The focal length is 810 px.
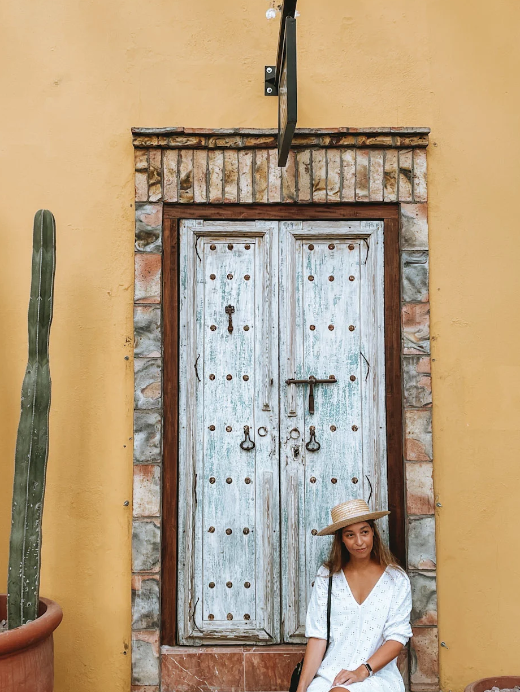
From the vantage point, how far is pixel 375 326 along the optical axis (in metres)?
3.99

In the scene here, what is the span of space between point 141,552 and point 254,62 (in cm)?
244

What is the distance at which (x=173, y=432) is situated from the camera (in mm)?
3893

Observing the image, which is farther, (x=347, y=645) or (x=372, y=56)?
(x=372, y=56)

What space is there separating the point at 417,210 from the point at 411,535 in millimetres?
1561

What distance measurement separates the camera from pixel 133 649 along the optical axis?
3695 millimetres

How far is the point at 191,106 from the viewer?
398cm

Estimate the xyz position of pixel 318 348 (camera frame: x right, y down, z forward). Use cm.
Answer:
(28, 1, 397)

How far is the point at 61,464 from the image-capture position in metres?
3.81

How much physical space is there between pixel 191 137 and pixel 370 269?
3.56ft

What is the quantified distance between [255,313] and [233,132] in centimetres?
88

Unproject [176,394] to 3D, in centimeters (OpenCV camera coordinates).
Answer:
(-40, 23, 391)

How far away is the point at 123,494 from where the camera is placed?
12.5ft

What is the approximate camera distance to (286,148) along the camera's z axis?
353 cm

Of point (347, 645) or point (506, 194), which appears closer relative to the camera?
point (347, 645)

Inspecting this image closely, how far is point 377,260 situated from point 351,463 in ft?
3.28

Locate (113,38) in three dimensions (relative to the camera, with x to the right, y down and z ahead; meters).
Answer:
(-0.73, -1.53, 4.00)

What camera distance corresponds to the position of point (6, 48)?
156 inches

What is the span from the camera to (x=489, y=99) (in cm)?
407

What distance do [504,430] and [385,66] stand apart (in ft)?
6.20
